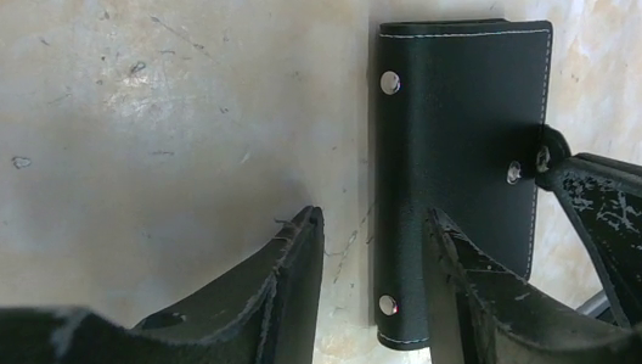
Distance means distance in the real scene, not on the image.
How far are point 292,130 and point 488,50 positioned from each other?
68 millimetres

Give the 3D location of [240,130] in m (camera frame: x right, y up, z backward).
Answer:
(-0.020, 0.013, -0.133)

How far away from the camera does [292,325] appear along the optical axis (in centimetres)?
9.5

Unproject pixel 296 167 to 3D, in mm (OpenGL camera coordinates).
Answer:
(-7, 4, -147)

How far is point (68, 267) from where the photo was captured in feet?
0.379

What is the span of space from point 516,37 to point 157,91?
0.374ft

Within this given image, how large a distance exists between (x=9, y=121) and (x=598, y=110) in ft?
0.867

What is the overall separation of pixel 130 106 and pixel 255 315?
59 millimetres

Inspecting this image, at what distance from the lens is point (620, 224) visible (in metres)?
0.153

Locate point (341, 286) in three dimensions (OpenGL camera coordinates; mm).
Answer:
(7, -33, -170)

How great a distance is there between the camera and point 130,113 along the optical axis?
11.5cm

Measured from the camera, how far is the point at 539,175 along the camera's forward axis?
0.620 feet

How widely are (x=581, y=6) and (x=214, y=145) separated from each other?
0.191 metres

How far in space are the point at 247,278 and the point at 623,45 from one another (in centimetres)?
26.3

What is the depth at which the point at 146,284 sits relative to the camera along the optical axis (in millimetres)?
128

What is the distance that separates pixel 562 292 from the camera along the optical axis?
0.949ft

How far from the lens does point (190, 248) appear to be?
0.434 ft

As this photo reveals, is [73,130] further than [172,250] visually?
No

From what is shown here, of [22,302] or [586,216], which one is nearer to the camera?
[22,302]

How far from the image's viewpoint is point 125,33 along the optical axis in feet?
0.361

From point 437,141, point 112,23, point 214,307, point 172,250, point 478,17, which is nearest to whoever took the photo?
point 214,307

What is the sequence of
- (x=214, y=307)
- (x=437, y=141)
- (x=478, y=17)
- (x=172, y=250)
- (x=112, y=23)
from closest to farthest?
1. (x=214, y=307)
2. (x=112, y=23)
3. (x=172, y=250)
4. (x=437, y=141)
5. (x=478, y=17)

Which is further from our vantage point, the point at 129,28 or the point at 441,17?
the point at 441,17
